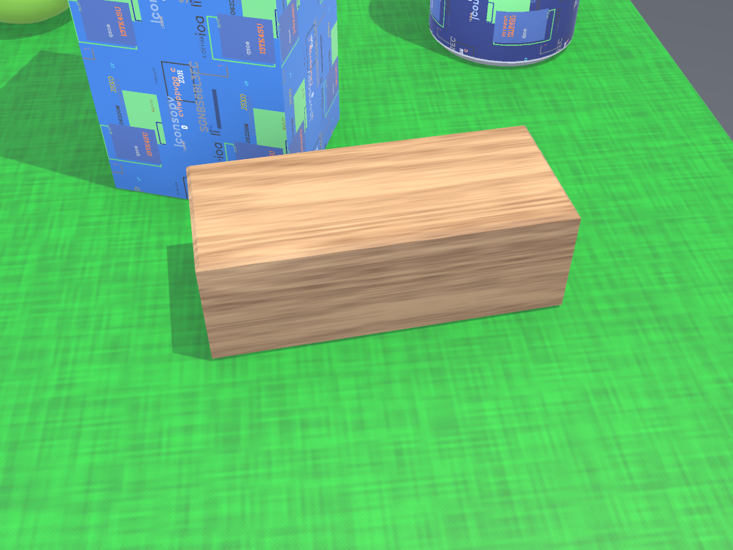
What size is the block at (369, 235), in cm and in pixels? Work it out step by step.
True size ≈ 12.1 cm
Opposite edges: (194, 263), (572, 204)
Size in pixels = √((572 - 194)² + (263 - 204)²) = 383 px
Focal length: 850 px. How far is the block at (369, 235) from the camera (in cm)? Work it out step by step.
Distance = focal length · true size / size in pixels = 850 · 12.1 / 383 = 26.9 cm
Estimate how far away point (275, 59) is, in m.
0.289
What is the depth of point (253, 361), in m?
0.283
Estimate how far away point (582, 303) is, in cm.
30.3
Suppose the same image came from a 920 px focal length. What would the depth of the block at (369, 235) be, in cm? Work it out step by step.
Distance = focal length · true size / size in pixels = 920 · 12.1 / 383 = 29.1 cm
